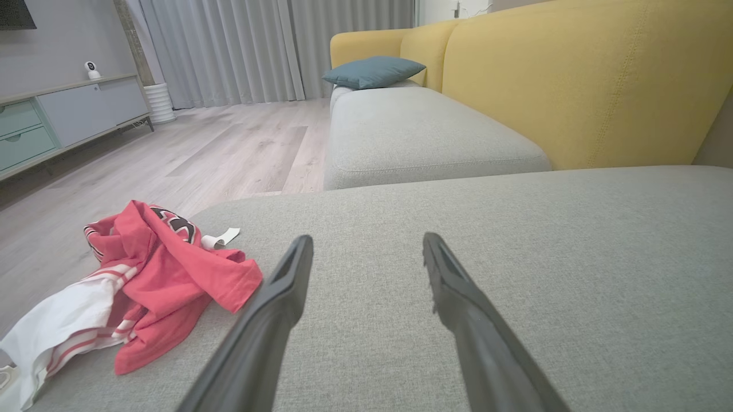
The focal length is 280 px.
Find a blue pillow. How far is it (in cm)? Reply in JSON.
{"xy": [371, 72], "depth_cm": 160.0}
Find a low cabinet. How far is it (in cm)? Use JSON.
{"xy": [69, 114], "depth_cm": 173.0}
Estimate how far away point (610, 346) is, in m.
0.211
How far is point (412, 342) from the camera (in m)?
0.227
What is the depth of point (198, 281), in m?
0.250
